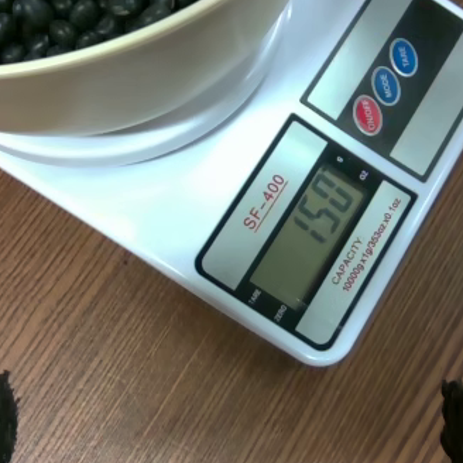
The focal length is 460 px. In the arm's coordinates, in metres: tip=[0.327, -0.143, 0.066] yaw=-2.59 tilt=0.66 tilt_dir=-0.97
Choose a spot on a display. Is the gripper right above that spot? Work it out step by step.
Display: pixel (312, 233)
Where the gripper would land: (245, 375)
Gap right in the image ≈ 0.025 m
Gap up in the image ≈ 0.049 m
Image right, in the arm's axes = (cos(yaw), sin(yaw)) = (cos(-2.59), sin(-2.59)) = (-0.852, -0.524)
Image up, in the arm's axes = (-sin(yaw), cos(yaw)) = (0.524, -0.852)
Move = gap right × image right + gap up × image up = 0.025 × (-0.852, -0.524) + 0.049 × (0.524, -0.852) = (0.004, -0.055) m
Goal = tip + move = (0.327, -0.143) + (0.004, -0.055) = (0.331, -0.198) m
Length of the move = √(0.004² + (-0.055)²) = 0.055 m
Lined up (within 0.02 m)? 0.055 ≥ 0.02, so no
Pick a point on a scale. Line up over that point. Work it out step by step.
Scale: pixel (264, 191)
Where the gripper would land: (245, 375)
Gap right in the image ≈ 0.007 m
Gap up in the image ≈ 0.065 m
Image right, in the arm's axes = (cos(yaw), sin(yaw)) = (cos(-2.59), sin(-2.59)) = (-0.852, -0.524)
Image up, in the arm's axes = (-sin(yaw), cos(yaw)) = (0.524, -0.852)
Move = gap right × image right + gap up × image up = 0.007 × (-0.852, -0.524) + 0.065 × (0.524, -0.852) = (0.028, -0.059) m
Goal = tip + move = (0.327, -0.143) + (0.028, -0.059) = (0.355, -0.202) m
Length of the move = √(0.028² + (-0.059)²) = 0.065 m
Lined up already (within 0.02 m)? 0.065 ≥ 0.02, so no
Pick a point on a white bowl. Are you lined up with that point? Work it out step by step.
White bowl: pixel (86, 92)
Where the gripper would land: (245, 375)
Gap right in the image ≈ -0.030 m
Gap up in the image ≈ 0.063 m
Image right, in the arm's axes = (cos(yaw), sin(yaw)) = (cos(-2.59), sin(-2.59)) = (-0.852, -0.524)
Image up, in the arm's axes = (-sin(yaw), cos(yaw)) = (0.524, -0.852)
Move = gap right × image right + gap up × image up = -0.030 × (-0.852, -0.524) + 0.063 × (0.524, -0.852) = (0.059, -0.038) m
Goal = tip + move = (0.327, -0.143) + (0.059, -0.038) = (0.386, -0.181) m
Length of the move = √(0.059² + (-0.038)²) = 0.070 m
Lined up (within 0.02 m)? 0.070 ≥ 0.02, so no
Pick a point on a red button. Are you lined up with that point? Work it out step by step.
Red button: pixel (369, 115)
Where the gripper would land: (245, 375)
Gap right in the image ≈ 0.047 m
Gap up in the image ≈ 0.096 m
Image right, in the arm's axes = (cos(yaw), sin(yaw)) = (cos(-2.59), sin(-2.59)) = (-0.852, -0.524)
Image up, in the arm's axes = (-sin(yaw), cos(yaw)) = (0.524, -0.852)
Move = gap right × image right + gap up × image up = 0.047 × (-0.852, -0.524) + 0.096 × (0.524, -0.852) = (0.010, -0.106) m
Goal = tip + move = (0.327, -0.143) + (0.010, -0.106) = (0.337, -0.249) m
Length of the move = √(0.010² + (-0.106)²) = 0.106 m
Lined up (within 0.02 m)? 0.106 ≥ 0.02, so no
